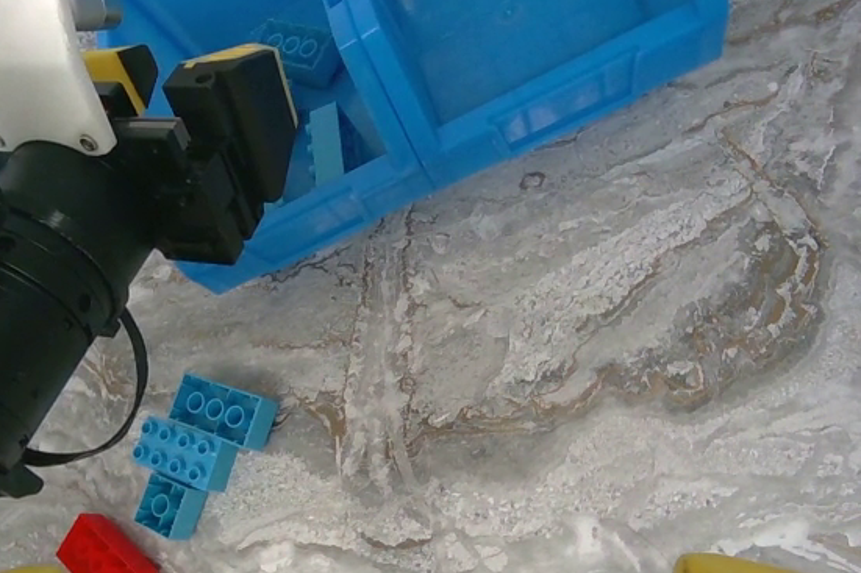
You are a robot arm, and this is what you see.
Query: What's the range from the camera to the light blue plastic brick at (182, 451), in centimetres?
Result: 37.5
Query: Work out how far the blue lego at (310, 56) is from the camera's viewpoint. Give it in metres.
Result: 0.412
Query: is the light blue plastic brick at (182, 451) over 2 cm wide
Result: yes
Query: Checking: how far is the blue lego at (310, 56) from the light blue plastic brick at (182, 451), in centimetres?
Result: 27.6
